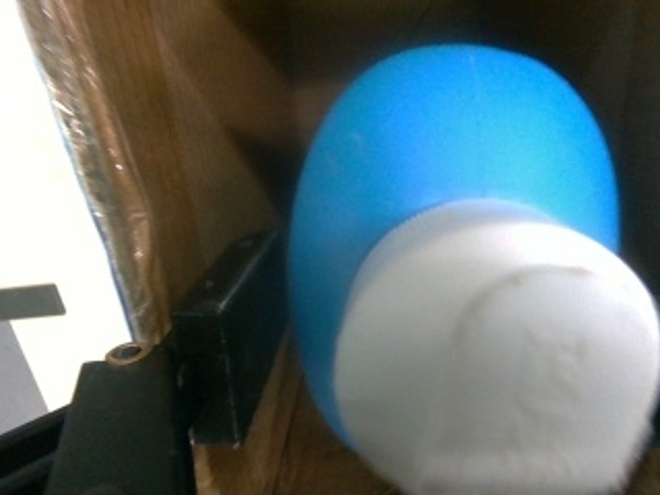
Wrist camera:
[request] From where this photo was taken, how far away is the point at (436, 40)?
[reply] Depth: 20.4 cm.
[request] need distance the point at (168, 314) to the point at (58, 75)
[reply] About 3.7 cm apart.
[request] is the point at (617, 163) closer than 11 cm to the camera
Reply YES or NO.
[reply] YES.
